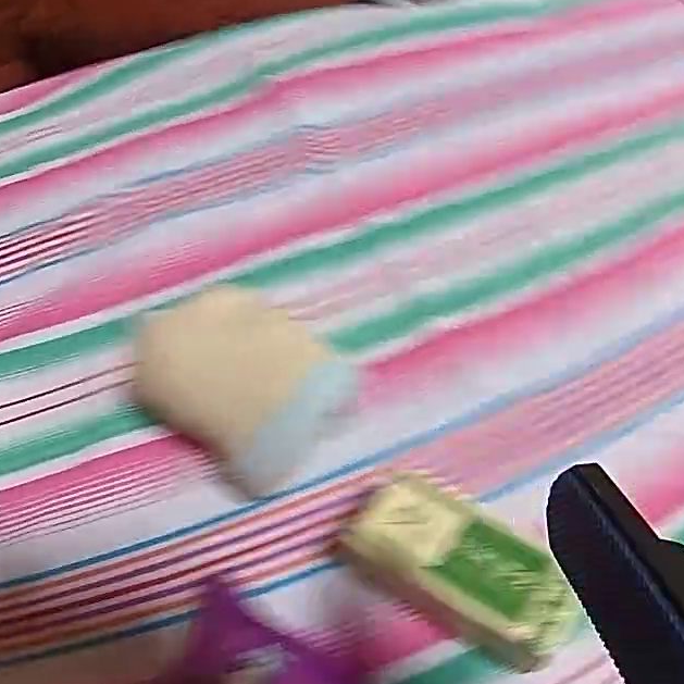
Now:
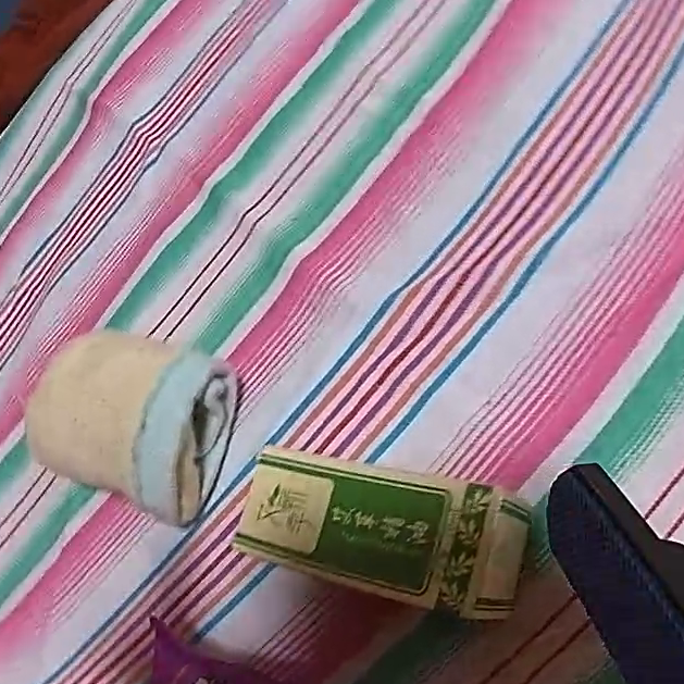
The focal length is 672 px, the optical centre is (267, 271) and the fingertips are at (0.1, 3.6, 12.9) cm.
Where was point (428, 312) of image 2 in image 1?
[537, 421]
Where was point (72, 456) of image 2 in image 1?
[185, 388]
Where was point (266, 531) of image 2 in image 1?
[388, 535]
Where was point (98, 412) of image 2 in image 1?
[240, 366]
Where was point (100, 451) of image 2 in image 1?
[226, 399]
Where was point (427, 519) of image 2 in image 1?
[541, 568]
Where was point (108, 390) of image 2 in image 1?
[255, 351]
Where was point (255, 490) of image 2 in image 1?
[384, 497]
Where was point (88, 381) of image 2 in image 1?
[235, 333]
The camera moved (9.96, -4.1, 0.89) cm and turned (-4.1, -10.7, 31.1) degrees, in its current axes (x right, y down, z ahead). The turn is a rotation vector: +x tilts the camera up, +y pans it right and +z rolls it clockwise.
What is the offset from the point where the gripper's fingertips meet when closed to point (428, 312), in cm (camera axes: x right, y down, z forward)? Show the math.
In image 1: (537, 421)
Lens distortion: too large to triangulate
Estimated depth ≈ 19.8 cm
Right of the camera ≈ 4.9 cm
Down from the camera ≈ 1.3 cm
From the fingertips = (right, down, depth) - fingertips = (4.9, 1.3, 19.8) - (0.1, 3.6, 12.9) = (4.8, -2.3, 6.9) cm
Between the fingers? no
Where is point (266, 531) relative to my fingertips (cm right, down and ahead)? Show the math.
In image 1: (388, 535)
Lens distortion: significant, but it mostly cancels in the depth
Corrected for the turn = (388, 535) rotated by (4.1, 10.7, -31.1) degrees = (629, 361)
Parallax in x = 629 - 266 = 363 px
Pixels from centre = 629 - 267 = 362 px
Depth = (focal length · move right - pixels from centre · move ahead) / parallax = (672 · 9.96 - 362 · 0.89) / 363 = (6693.12 - 322.18) / 363 = 6370.94 / 363 = 17.6 cm
Right of the camera ≈ 0.0 cm
Down from the camera ≈ 7.2 cm
From the fingertips = (right, down, depth) - fingertips = (0.0, 7.2, 17.6) - (0.1, 3.6, 12.9) = (-0.1, 3.6, 4.7) cm
Between the fingers? no
